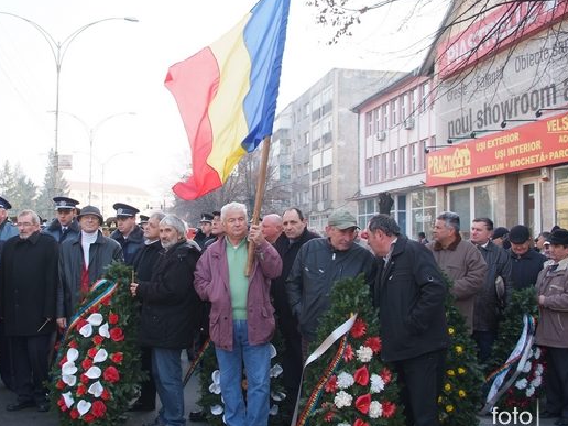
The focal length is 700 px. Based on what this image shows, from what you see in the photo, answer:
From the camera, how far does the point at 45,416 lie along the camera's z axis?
649 centimetres

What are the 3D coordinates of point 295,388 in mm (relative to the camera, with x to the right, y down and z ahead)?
(98, 1545, 6228)

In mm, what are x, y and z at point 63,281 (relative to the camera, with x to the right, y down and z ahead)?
(-2308, 716, 7178)

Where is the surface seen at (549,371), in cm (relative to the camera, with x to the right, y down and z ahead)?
(267, 159, 730)

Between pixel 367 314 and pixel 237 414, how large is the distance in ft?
4.86

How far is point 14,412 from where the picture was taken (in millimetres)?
6614

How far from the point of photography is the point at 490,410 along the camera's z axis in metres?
7.20

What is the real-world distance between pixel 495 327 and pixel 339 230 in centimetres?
285

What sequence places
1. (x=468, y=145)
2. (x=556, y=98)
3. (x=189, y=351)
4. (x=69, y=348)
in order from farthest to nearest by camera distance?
1. (x=468, y=145)
2. (x=556, y=98)
3. (x=189, y=351)
4. (x=69, y=348)

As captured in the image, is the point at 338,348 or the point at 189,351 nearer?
the point at 338,348

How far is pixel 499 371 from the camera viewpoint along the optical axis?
721 cm

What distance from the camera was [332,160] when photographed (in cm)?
6005

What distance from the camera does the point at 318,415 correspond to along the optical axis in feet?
16.6

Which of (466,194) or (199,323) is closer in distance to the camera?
(199,323)

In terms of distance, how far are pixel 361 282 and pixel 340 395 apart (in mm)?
818

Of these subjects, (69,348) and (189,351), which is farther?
(189,351)

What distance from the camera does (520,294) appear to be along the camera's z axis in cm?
739

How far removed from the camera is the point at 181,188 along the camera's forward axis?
576 centimetres

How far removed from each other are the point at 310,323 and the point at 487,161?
16236 millimetres

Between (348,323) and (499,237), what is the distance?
7.16m

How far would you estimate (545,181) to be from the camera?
18659 millimetres

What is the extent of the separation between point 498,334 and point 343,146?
52574 mm

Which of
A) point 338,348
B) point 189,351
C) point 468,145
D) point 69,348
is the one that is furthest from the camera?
point 468,145
